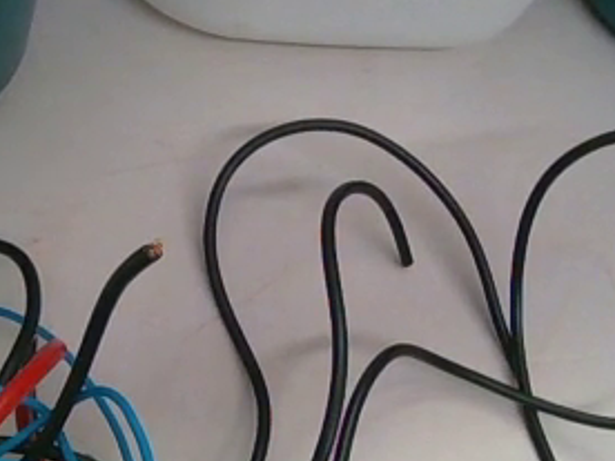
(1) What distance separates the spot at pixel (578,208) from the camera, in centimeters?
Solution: 27.3
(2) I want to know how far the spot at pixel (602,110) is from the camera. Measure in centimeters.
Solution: 29.9
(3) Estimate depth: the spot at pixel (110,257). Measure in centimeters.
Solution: 21.5
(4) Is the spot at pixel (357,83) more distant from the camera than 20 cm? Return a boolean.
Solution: True
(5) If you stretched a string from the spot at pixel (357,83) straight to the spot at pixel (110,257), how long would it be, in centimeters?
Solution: 9.8
